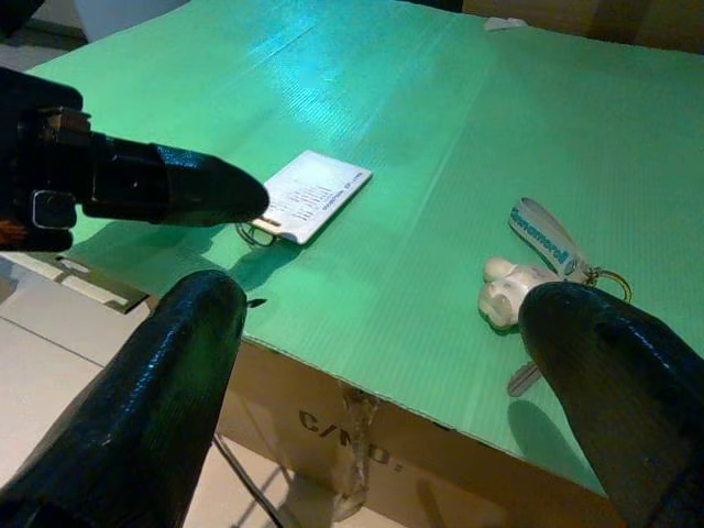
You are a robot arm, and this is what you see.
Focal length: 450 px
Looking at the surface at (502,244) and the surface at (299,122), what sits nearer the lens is the surface at (502,244).
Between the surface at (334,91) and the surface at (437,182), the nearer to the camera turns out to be the surface at (437,182).
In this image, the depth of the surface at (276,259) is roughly 24 cm.
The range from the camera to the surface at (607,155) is 31 cm.
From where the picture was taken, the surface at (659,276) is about 24 cm away.
